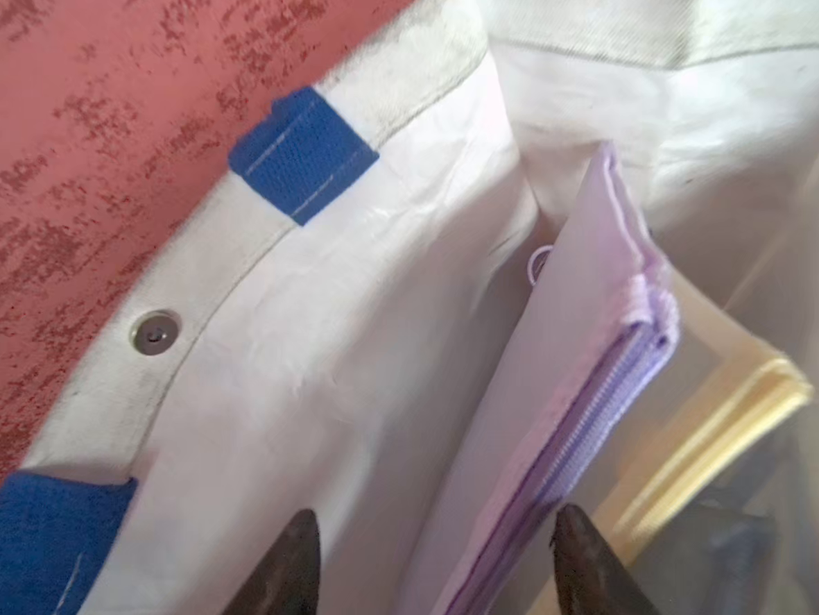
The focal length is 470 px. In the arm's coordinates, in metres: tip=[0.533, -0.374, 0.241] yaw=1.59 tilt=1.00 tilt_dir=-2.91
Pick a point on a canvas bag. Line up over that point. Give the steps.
Canvas bag: at (745, 65)
Spot straight below the gripper: (451, 531)
Gap right in the image ≈ 0.090 m
Gap up in the image ≈ 0.112 m
Image right, in the arm's axes = (cos(yaw), sin(yaw)) = (cos(1.59), sin(1.59)) = (-0.019, 1.000)
Image up, in the arm's axes = (-sin(yaw), cos(yaw)) = (-1.000, -0.019)
Move = gap right × image right + gap up × image up = 0.090 × (-0.019, 1.000) + 0.112 × (-1.000, -0.019) = (-0.114, 0.088) m
Target = tip + move = (0.533, -0.374) + (-0.114, 0.088) = (0.419, -0.286) m
Length of the move = √((-0.114)² + 0.088²) = 0.144 m
Lined up to begin with (within 0.02 m)? 0.144 ≥ 0.02, so no
